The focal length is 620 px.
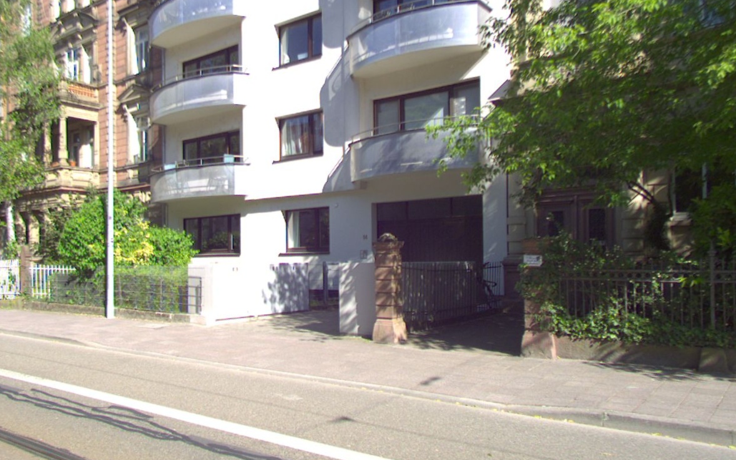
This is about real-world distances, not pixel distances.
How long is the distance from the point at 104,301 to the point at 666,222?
41.7ft

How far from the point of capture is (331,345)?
10483 mm

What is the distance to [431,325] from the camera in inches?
482

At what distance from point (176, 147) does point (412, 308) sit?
13.9 meters

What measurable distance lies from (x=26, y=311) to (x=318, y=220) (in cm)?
1025

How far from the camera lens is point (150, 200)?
21863 millimetres

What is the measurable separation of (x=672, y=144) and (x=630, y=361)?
284cm

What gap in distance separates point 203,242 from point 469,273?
40.2 feet

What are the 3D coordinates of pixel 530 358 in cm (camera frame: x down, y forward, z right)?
(175, 911, 223)

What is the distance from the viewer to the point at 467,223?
649 inches

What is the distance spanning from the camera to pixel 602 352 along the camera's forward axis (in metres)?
8.90

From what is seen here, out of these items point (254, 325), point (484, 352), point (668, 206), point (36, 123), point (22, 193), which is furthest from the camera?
point (22, 193)

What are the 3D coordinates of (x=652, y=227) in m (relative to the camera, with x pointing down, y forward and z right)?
(-0.03, 14.13, 5.88)

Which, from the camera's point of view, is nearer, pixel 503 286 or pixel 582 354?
pixel 582 354

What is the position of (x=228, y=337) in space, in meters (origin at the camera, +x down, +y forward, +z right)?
(2.01, 11.71, -2.69)

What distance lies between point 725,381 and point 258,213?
48.5ft

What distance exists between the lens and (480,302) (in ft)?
46.7

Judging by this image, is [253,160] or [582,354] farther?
[253,160]

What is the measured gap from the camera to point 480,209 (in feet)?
53.8

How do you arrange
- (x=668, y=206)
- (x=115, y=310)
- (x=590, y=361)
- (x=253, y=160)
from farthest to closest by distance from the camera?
(x=253, y=160) > (x=115, y=310) > (x=668, y=206) > (x=590, y=361)

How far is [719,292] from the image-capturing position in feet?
27.3

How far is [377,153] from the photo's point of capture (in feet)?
53.1
